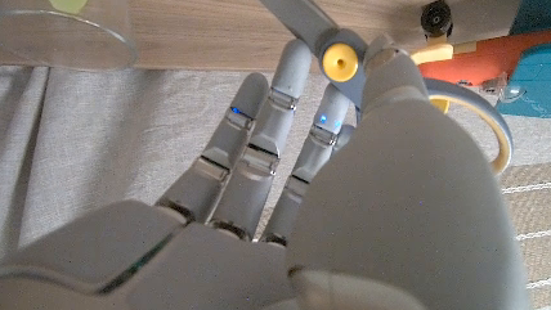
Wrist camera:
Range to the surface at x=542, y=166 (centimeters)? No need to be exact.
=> About 64 cm from the camera.
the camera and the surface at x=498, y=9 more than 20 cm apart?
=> Yes.
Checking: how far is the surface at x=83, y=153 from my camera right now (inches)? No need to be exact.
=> Around 21 in.
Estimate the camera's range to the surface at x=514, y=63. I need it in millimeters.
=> 330 mm.
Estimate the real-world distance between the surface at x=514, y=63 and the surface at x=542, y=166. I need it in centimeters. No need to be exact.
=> The distance is about 51 cm.
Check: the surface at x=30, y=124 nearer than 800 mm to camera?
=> Yes.
